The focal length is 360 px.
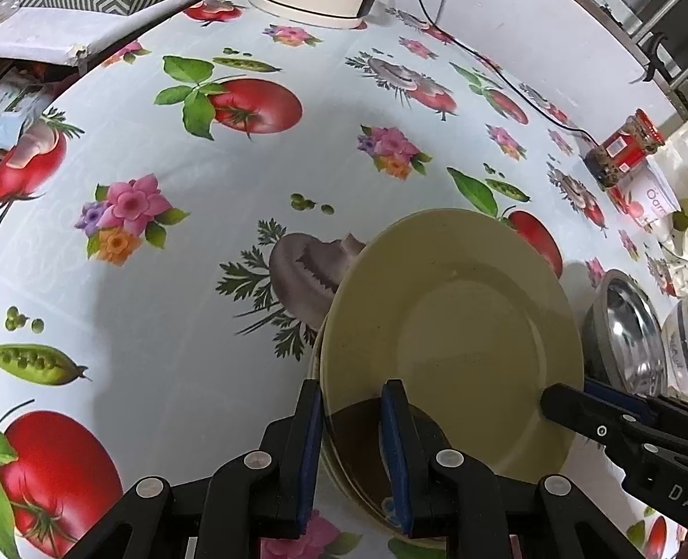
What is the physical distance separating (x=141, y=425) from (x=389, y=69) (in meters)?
0.36

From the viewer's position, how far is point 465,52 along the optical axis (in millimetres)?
454

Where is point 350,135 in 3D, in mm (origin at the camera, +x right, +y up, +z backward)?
(4, 103, -240)

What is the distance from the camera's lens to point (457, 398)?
0.14m

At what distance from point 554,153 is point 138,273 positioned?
0.47 metres

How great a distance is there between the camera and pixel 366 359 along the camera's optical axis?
0.413 feet

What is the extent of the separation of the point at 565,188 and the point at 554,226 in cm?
9.7

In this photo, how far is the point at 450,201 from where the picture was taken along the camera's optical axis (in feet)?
0.81

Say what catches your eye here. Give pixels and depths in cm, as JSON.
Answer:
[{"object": "steel bowl", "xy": [629, 334], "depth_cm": 25.2}, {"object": "olive-green plate", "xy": [459, 337], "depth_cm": 15.4}]

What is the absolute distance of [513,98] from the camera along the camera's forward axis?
16.87 inches

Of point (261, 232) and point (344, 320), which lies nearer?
point (344, 320)

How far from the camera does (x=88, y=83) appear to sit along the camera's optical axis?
18.3 centimetres

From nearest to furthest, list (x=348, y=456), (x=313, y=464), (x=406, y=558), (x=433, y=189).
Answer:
(x=313, y=464) → (x=348, y=456) → (x=406, y=558) → (x=433, y=189)

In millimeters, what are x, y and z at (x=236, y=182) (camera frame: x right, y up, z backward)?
(-60, 55, -189)

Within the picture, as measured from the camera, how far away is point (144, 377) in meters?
0.13

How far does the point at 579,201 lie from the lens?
0.35 metres

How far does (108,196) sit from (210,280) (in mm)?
78

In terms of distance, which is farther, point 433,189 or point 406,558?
point 433,189
